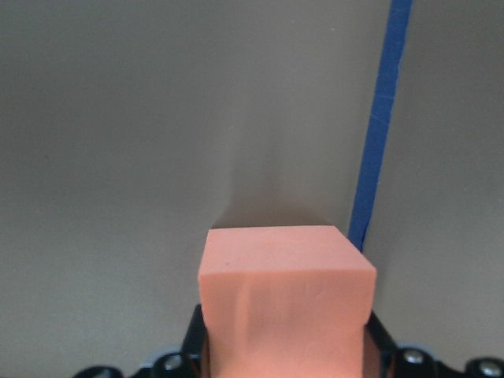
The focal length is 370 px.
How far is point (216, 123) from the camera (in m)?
0.17
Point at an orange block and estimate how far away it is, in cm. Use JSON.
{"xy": [286, 291], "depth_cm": 12.9}
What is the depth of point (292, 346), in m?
0.13
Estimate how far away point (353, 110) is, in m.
0.17
